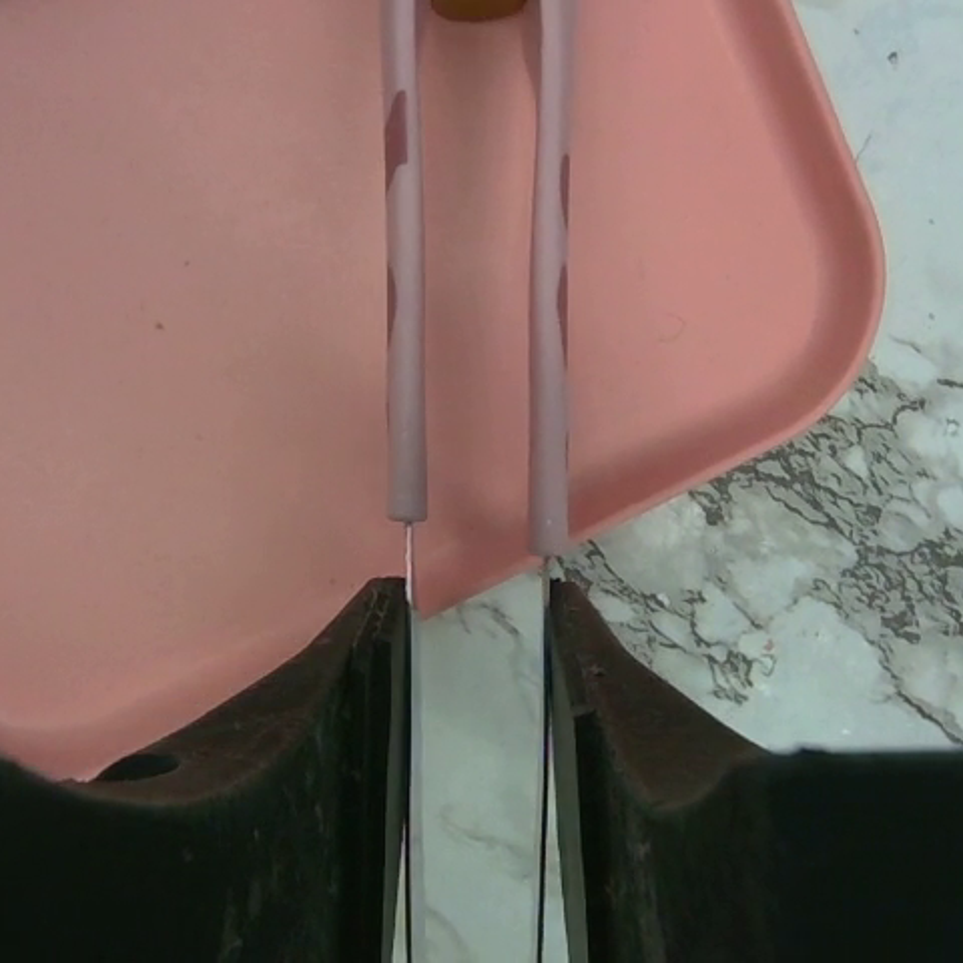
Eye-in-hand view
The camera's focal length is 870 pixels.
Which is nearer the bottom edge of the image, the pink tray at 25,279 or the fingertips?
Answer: The fingertips are nearer the bottom of the image than the pink tray at 25,279.
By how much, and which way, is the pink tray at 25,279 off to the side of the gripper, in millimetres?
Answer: I'd say 90 millimetres left.
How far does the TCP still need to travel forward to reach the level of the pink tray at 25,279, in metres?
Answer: 0.059 metres more.
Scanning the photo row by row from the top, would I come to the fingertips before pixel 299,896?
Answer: Yes.
